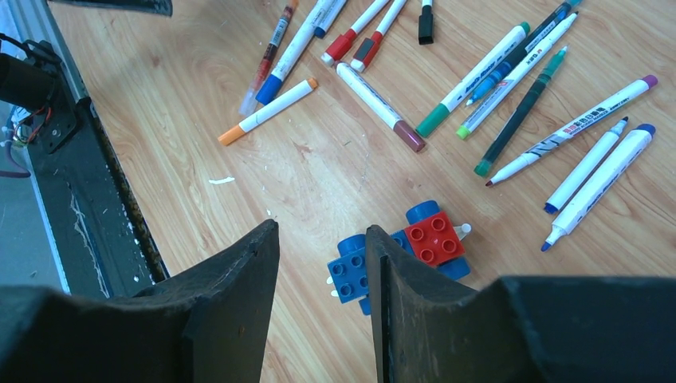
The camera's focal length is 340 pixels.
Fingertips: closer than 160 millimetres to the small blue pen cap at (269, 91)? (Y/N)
N.
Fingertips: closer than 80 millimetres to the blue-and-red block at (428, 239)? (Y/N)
N.
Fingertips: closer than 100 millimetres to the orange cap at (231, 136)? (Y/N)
N.
